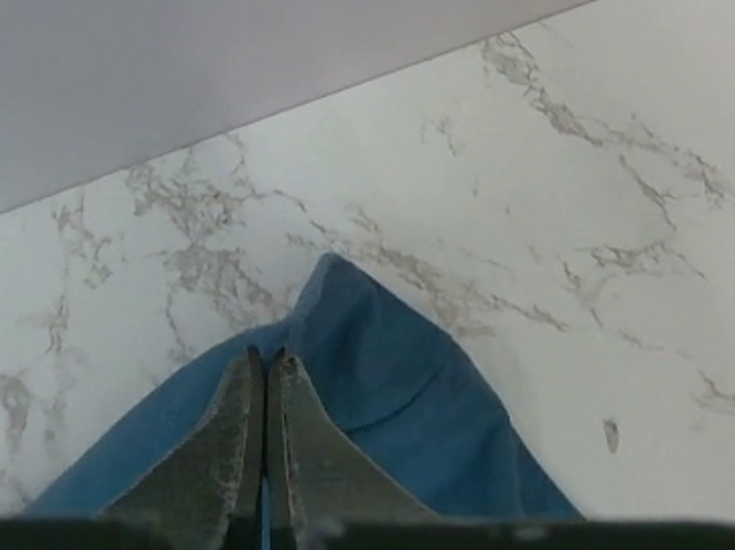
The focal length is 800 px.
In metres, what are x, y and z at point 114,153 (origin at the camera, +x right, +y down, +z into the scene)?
(-0.109, -0.053, 0.332)

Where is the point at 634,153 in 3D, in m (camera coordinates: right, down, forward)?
(0.111, -0.051, 0.347)

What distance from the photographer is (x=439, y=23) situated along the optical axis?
33.4 centimetres

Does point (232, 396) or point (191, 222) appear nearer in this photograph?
point (232, 396)

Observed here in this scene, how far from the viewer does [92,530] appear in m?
0.033

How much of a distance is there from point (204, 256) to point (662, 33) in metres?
0.224

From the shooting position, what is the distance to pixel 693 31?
0.362m

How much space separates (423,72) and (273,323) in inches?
5.21

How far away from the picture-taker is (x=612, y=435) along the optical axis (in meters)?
0.316

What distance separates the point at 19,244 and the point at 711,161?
0.299 metres

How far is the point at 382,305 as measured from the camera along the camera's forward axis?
0.290 meters

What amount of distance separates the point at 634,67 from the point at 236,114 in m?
0.174

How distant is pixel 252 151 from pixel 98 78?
0.086 m

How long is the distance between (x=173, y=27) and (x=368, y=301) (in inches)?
4.64

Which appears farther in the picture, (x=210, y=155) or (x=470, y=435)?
(x=210, y=155)

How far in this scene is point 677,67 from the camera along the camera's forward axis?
0.357 metres

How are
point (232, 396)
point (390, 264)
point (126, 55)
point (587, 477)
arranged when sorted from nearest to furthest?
1. point (232, 396)
2. point (126, 55)
3. point (587, 477)
4. point (390, 264)

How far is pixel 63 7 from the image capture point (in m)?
0.237

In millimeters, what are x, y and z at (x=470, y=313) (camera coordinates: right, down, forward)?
(41, 15, 328)

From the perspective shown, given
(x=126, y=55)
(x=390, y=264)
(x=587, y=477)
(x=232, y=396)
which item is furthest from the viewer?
(x=390, y=264)

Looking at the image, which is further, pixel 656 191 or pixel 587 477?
pixel 656 191

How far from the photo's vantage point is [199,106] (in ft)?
1.061

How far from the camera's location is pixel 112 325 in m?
0.328
